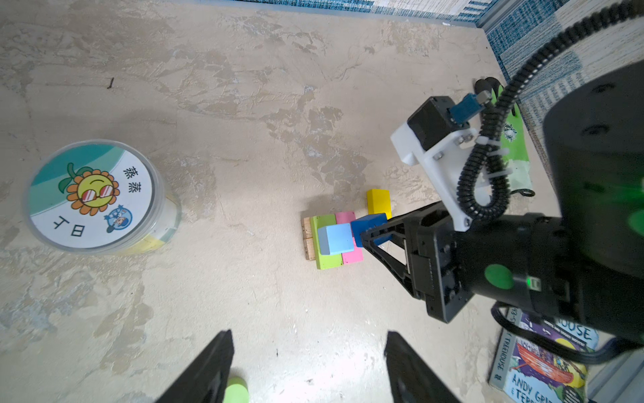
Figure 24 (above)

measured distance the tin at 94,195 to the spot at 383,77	438 millimetres.
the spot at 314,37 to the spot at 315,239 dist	324 millimetres.
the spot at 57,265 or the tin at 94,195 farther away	The spot at 57,265.
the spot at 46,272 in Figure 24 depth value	215 millimetres.
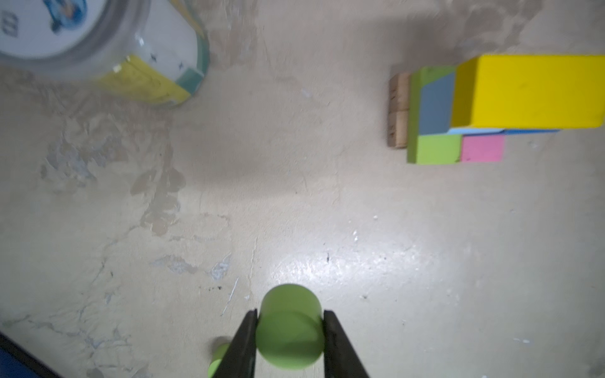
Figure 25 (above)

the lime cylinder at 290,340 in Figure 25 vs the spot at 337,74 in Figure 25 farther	The spot at 337,74 in Figure 25.
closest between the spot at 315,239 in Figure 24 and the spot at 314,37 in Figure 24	The spot at 315,239 in Figure 24.
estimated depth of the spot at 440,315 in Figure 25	193 millimetres.
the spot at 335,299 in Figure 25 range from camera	192 millimetres.
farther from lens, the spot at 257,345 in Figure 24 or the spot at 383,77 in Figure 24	The spot at 383,77 in Figure 24.
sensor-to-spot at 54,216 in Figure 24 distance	160 millimetres.
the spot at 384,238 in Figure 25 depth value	184 millimetres.
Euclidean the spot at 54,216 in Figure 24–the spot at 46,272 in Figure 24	106 millimetres.
